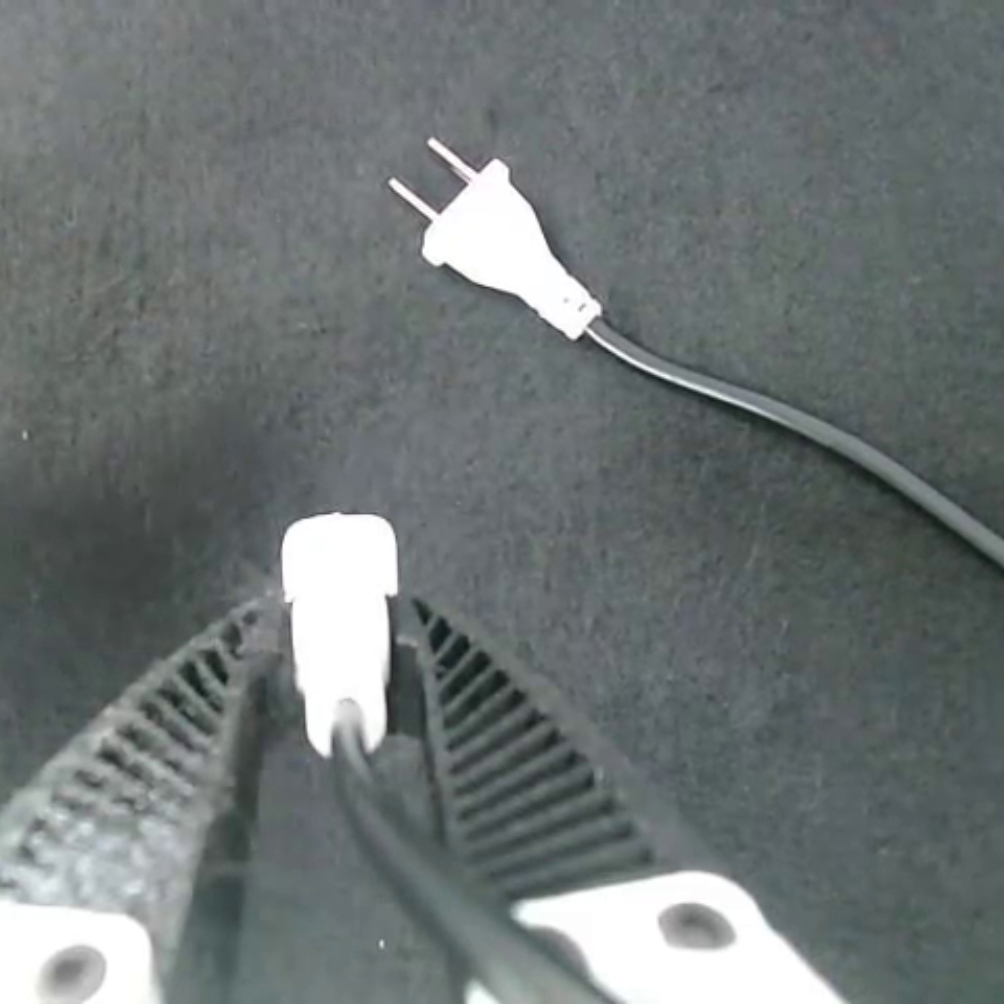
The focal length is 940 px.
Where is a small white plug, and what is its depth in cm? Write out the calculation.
Pixel: (488, 239)
Endpoints: (456, 271), (536, 217)
Size in the image = sqrt((536 - 456)^2 + (271 - 217)^2) = 97 px
Real size: about 2.1 cm
Depth = focal length * real size / size in the image = 940 * 2.1 / 97 = 20.4 cm
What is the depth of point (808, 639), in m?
0.187
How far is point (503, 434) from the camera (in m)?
0.206
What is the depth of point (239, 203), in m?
0.226
